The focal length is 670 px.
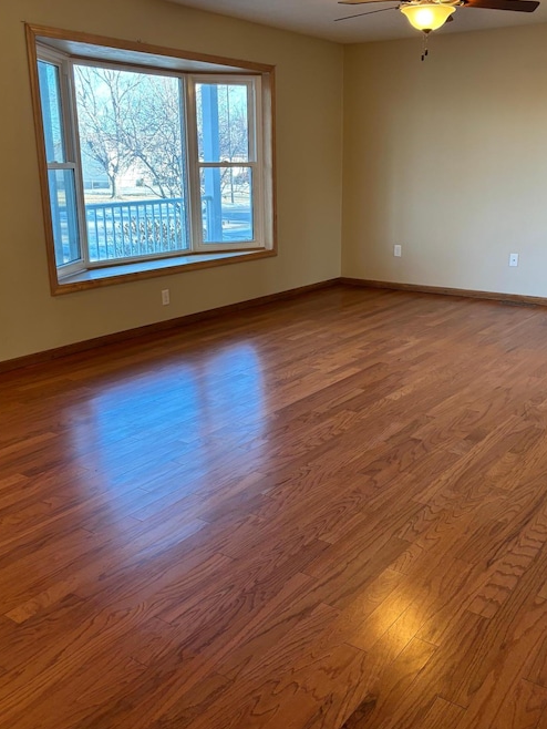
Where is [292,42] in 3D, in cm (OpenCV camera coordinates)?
(17, -287, 590)

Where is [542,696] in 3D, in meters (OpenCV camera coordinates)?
(0.66, 0.81, 1.66)

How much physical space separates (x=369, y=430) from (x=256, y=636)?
5.03 feet

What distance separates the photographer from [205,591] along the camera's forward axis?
2.10 metres

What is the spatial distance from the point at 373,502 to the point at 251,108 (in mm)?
4333

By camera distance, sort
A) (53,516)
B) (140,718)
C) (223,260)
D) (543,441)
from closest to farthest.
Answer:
(140,718) → (53,516) → (543,441) → (223,260)

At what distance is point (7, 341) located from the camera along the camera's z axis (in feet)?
13.9

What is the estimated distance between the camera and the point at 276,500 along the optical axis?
8.65 feet

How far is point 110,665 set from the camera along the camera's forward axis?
1.81 metres

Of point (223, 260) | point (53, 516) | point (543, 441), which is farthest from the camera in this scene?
point (223, 260)

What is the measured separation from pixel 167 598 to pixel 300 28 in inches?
200

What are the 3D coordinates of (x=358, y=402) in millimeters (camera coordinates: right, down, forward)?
(459, 205, 3636)

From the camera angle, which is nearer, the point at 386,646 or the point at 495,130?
the point at 386,646

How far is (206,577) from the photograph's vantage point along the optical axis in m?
2.16

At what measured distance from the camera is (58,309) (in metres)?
4.50

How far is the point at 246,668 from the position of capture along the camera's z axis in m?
1.78

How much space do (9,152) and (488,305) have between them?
4.08m

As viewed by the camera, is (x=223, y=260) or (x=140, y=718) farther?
(x=223, y=260)

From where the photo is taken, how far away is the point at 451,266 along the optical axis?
6397 mm

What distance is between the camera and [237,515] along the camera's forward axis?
8.30 ft

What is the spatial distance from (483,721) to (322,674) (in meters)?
0.40

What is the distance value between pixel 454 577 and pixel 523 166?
466 centimetres
